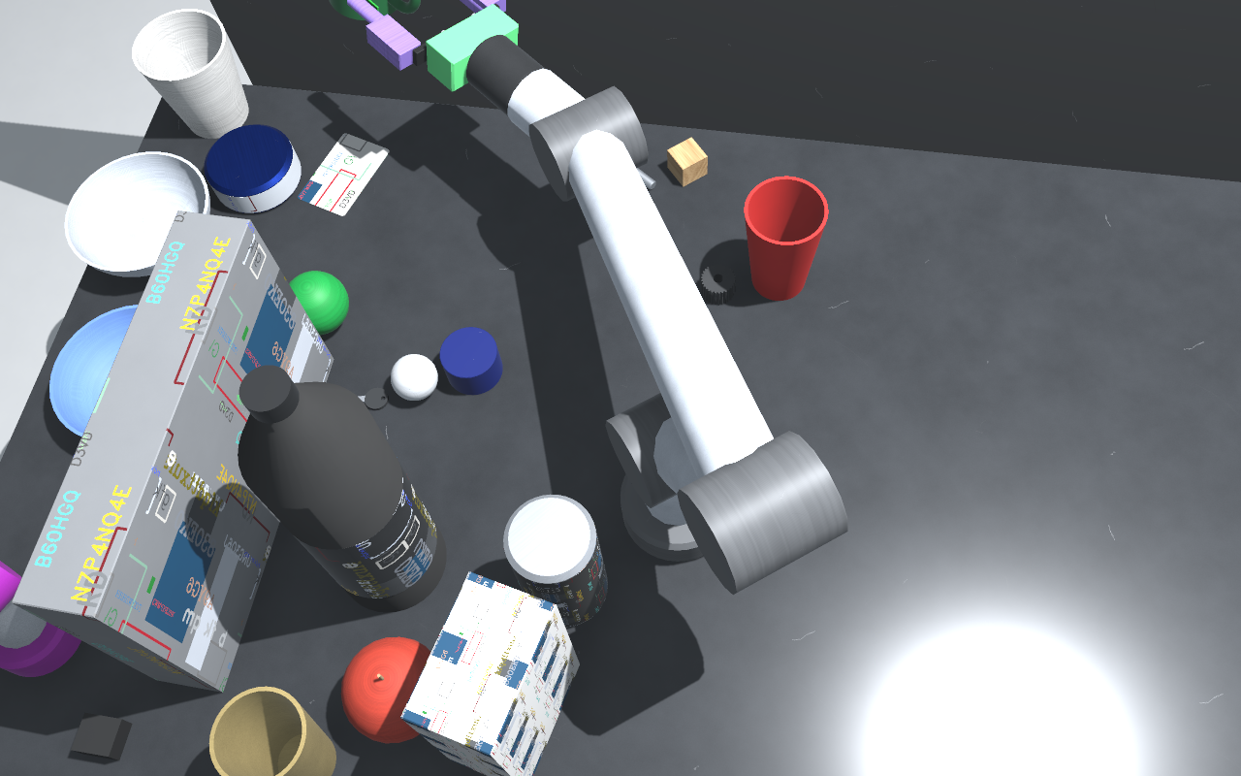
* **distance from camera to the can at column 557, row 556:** 0.81 m
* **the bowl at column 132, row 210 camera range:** 1.11 m
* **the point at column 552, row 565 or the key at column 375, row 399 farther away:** the key at column 375, row 399
